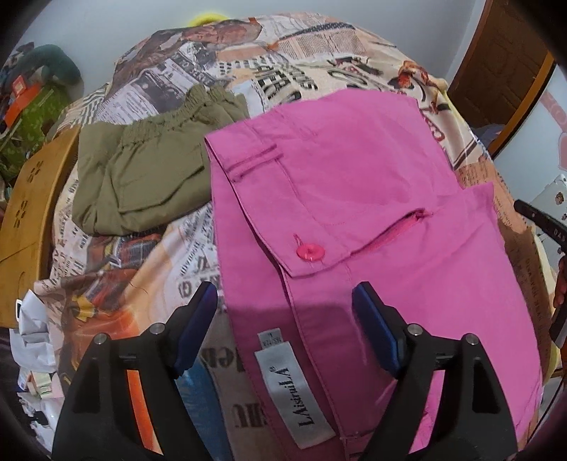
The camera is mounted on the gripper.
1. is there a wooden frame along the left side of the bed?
yes, there is
2. Say whether the olive-green garment located at (142, 178) sits closer to the lens than the surface at (191, 291) does.
No.
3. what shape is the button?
it's round.
4. The pink button located at (310, 251) — depth in cm? Reply in plain English.
Roughly 12.9 centimeters.
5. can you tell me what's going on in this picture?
black robot grippers are reaching over a bed with a printed cover, where a bright pink garment and a folded olive-green one are lying.
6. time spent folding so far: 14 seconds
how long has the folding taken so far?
14 seconds
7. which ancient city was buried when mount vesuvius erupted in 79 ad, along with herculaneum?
pompeii
